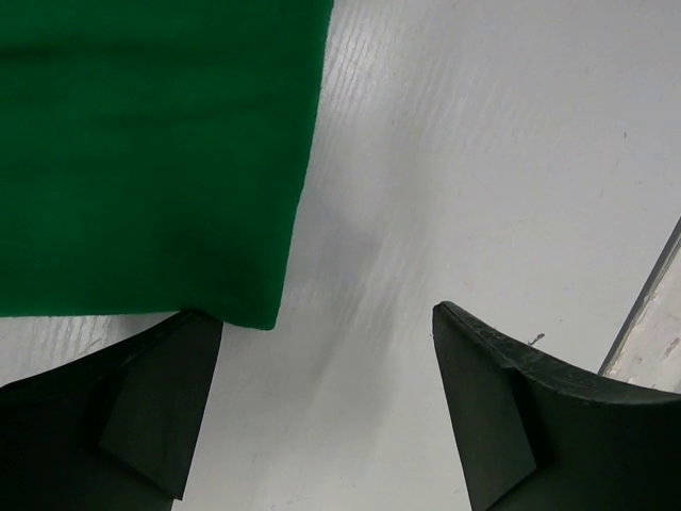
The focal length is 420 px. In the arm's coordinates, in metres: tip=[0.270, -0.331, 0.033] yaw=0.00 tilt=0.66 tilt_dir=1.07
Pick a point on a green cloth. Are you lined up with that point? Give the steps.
Green cloth: pixel (156, 117)
Going straight down, the gripper lands at: (310, 285)
Offset right in the picture ≈ -0.049 m
Offset up in the picture ≈ 0.065 m
Picture right, in the arm's axes = (cos(yaw), sin(yaw)) = (cos(0.00), sin(0.00)) = (1.000, 0.000)
Picture up, in the arm's axes = (-sin(yaw), cos(yaw)) = (0.000, 1.000)
Move = offset right × picture right + offset up × picture up = -0.049 × (1.000, 0.000) + 0.065 × (0.000, 1.000) = (-0.049, 0.065) m
Goal = tip + move = (0.270, -0.331) + (-0.049, 0.065) = (0.221, -0.266) m
Length of the move = √((-0.049)² + 0.065²) = 0.081 m
Lined up (within 0.02 m)? 0.081 ≥ 0.02, so no
